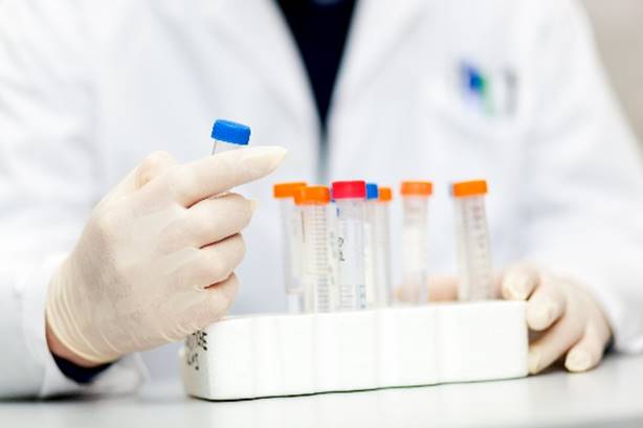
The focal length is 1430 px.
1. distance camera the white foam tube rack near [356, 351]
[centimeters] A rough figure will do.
about 86 centimeters
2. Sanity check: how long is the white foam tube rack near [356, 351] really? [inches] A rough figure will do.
about 8 inches
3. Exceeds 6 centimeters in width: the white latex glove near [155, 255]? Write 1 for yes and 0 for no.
1
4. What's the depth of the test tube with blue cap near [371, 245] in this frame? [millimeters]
about 933 millimeters
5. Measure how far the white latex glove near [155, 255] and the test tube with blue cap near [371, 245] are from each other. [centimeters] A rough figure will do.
about 16 centimeters
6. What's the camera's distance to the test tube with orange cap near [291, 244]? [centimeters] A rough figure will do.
about 93 centimeters
